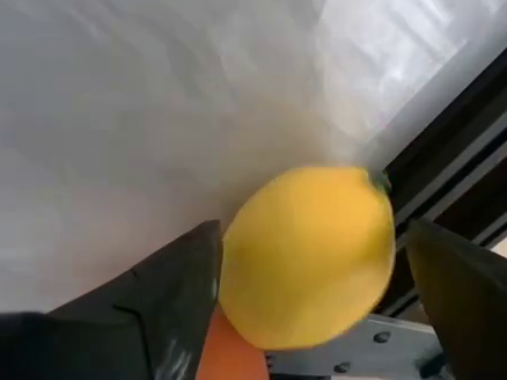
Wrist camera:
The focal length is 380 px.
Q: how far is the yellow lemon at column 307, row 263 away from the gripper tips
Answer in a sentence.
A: Measured from the fingertips, the yellow lemon at column 307, row 263 is 8mm away.
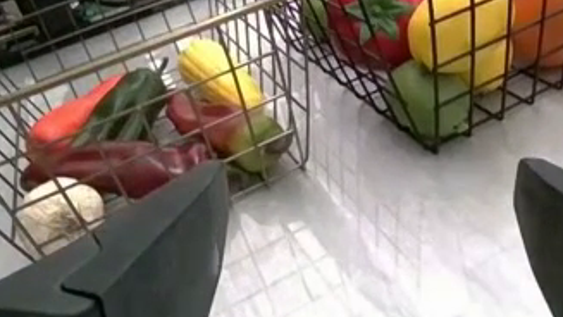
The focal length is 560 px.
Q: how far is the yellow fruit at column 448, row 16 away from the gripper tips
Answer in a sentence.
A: Measured from the fingertips, the yellow fruit at column 448, row 16 is 209mm away.
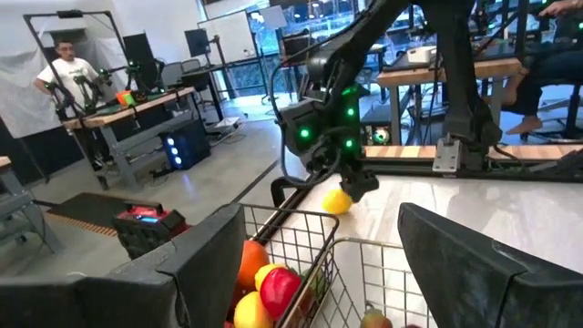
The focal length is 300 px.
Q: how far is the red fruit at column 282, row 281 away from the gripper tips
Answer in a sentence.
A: Measured from the fingertips, the red fruit at column 282, row 281 is 305mm away.
